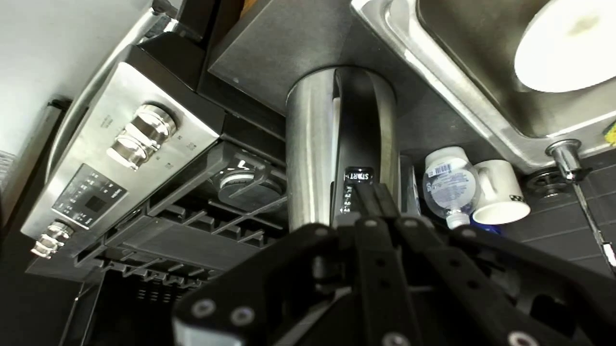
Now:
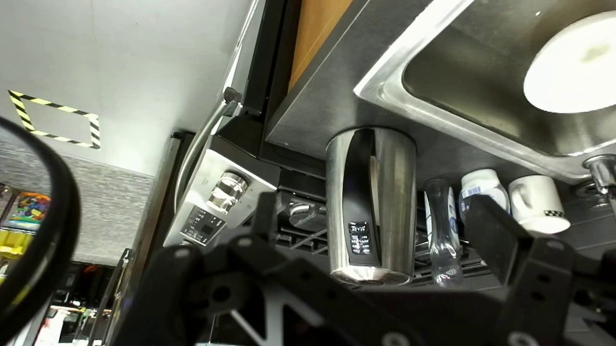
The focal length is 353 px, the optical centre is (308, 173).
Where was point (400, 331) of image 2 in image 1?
on the gripper
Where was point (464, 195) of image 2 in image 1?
[430, 174]
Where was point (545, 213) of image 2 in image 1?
[511, 198]
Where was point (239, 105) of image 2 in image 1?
[174, 21]
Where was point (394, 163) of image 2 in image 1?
[381, 115]
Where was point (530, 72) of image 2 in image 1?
[526, 34]
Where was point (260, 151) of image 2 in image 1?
[199, 84]
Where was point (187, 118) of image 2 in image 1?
[73, 84]
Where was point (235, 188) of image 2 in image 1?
[158, 129]
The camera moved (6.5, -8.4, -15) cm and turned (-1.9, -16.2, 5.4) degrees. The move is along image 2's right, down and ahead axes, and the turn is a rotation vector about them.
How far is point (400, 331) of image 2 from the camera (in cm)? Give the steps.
Same point in image 1: it moves with the camera, so can't triangulate
Depth ≈ 7.1 cm
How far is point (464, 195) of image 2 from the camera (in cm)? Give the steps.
Same point in image 1: (430, 174)
Lens distortion: small
With the camera's turn undone = (430, 174) rotated by (1.9, 16.2, -5.4) degrees = (557, 143)
Parallax in x = 557 - 464 = 93 px
Pixels from centre = 557 - 308 = 249 px
Depth = (focal length · move right - pixels from centre · move ahead) / parallax = (353 · 6.5 - 249 · (-15)) / 93 = (2294.5 - (-3735)) / 93 = 6029.5 / 93 = 64.8 cm
